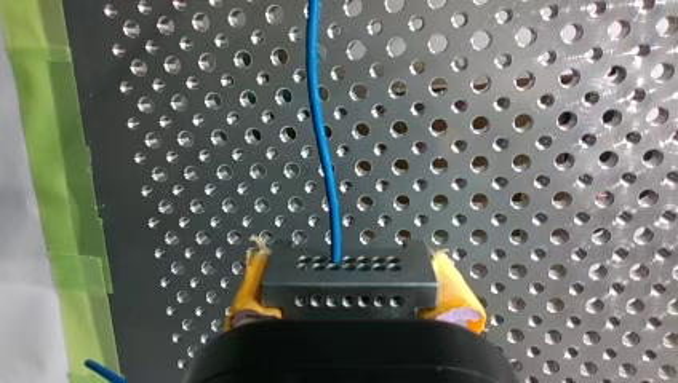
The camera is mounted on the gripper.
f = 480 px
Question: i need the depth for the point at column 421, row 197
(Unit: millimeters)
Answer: About 258 mm

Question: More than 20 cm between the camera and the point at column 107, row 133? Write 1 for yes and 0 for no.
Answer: 1

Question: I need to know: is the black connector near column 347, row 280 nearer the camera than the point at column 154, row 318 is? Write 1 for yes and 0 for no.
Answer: 1

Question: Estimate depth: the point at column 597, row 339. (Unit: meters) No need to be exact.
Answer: About 0.27 m

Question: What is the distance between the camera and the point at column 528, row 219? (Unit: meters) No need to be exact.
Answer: About 0.25 m

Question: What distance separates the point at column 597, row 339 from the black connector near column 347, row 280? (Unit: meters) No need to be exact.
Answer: About 0.22 m

